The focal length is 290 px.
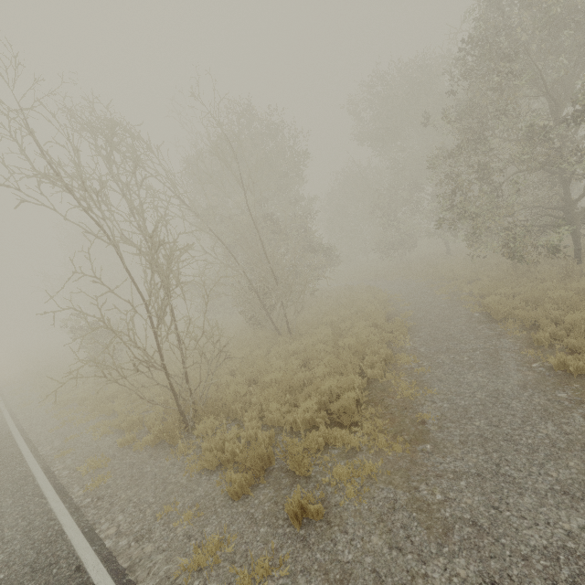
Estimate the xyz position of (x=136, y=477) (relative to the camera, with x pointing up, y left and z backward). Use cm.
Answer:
(-410, 345, -648)

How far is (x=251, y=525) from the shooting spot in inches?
179

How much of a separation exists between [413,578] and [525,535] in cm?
143

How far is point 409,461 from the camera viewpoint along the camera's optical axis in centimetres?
515

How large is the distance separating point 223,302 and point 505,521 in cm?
2241

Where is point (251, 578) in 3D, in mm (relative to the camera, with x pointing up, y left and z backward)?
(-3679, 524, -3768)

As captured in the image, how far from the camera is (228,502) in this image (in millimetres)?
5105

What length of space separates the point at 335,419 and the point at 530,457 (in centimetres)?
347

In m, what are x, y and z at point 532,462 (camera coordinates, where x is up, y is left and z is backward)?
(-2.65, -3.73, -4.55)

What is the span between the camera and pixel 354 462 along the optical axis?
5.27 m

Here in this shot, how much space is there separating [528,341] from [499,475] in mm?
5363

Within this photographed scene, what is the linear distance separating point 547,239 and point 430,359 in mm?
7337

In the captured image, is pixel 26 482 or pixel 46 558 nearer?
pixel 46 558

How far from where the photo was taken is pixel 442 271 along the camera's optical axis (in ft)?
61.8

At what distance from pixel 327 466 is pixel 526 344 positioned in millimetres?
6730

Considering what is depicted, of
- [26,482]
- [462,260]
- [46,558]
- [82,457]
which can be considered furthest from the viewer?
[462,260]

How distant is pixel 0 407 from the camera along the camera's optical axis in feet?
49.0

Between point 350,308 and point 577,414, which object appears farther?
point 350,308

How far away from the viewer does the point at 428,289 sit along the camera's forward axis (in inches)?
683

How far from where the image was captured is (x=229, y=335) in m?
17.1

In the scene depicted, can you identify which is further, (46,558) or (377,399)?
(377,399)

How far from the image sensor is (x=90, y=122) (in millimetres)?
9359

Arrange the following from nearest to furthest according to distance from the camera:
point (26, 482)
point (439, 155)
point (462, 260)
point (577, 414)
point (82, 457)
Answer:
point (577, 414), point (26, 482), point (82, 457), point (439, 155), point (462, 260)
